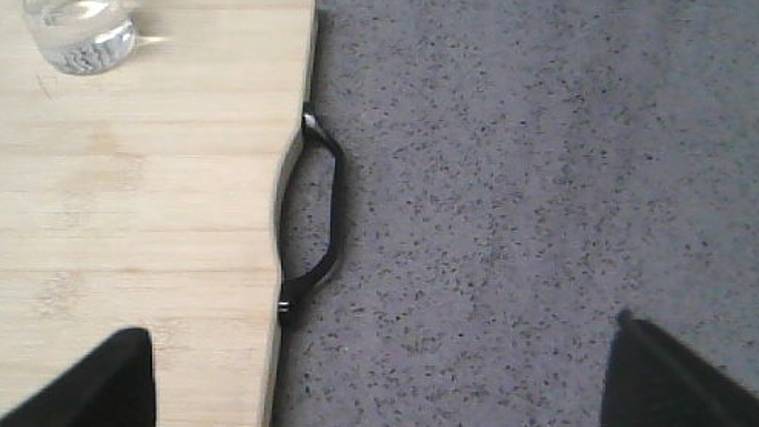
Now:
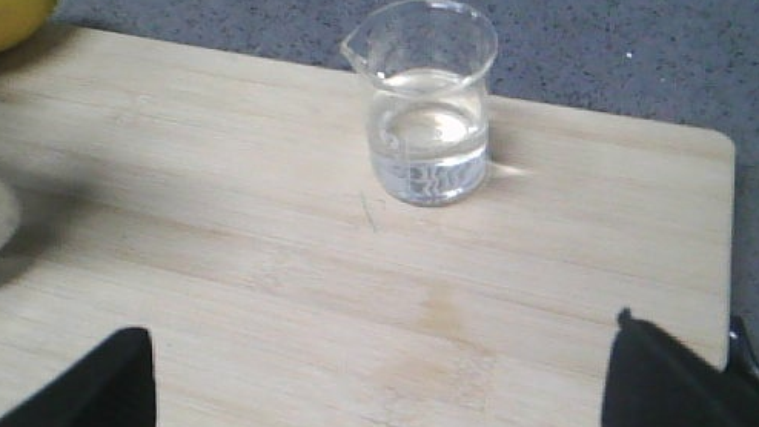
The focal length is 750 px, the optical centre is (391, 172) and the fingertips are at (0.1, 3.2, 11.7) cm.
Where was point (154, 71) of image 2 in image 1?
out of view
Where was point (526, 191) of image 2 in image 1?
[166, 51]
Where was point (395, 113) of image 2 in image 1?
[51, 8]
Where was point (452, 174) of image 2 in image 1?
[106, 48]
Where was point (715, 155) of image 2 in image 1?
[300, 5]
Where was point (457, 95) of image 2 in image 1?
out of view
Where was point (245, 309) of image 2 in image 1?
out of view
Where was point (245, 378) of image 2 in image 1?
out of view
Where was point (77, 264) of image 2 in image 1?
out of view
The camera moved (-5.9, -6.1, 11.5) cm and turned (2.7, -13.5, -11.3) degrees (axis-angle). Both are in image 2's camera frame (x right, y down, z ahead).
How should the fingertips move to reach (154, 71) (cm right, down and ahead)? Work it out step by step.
Match in image 1: out of view, so can't triangulate
Depth by eye ≈ 34.3 cm
Right of the camera = (x - centre x) * depth / focal length = (154 - 391) * 34.3 / 750 = -10.8 cm
Down from the camera = (y - centre y) * depth / focal length = (71 - 172) * 34.3 / 750 = -4.6 cm
Offset = (right, down, depth) - fingertips = (-10.8, -4.6, 34.3) - (0.1, 3.2, 11.7) = (-10.9, -7.8, 22.6) cm
Would closing now pinch that exact spot? no
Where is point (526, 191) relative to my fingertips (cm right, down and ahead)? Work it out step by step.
Match in image 1: (166, 51)
Lens distortion: small
Corrected for the turn = (166, 51) rotated by (-2.7, 13.5, 11.3) degrees = (372, 68)
Parallax in x = 372 - 526 = -154 px
Pixels from centre = 372 - 391 = -19 px
Depth = (focal length * move right - pixels from centre * move ahead) / parallax = (750 * (-5.9) - (-19) * 11.5) / (-154) = (-4425 - (-218.5)) / (-154) = -4206.5 / (-154) = 27.3 cm
Right of the camera = (x - centre x) * depth / focal length = (526 - 391) * 27.3 / 750 = 4.9 cm
Down from the camera = (y - centre y) * depth / focal length = (191 - 172) * 27.3 / 750 = 0.7 cm
Offset = (right, down, depth) - fingertips = (4.9, 0.7, 27.3) - (0.1, 3.2, 11.7) = (4.8, -2.5, 15.6) cm
Would closing now pinch that exact spot? no
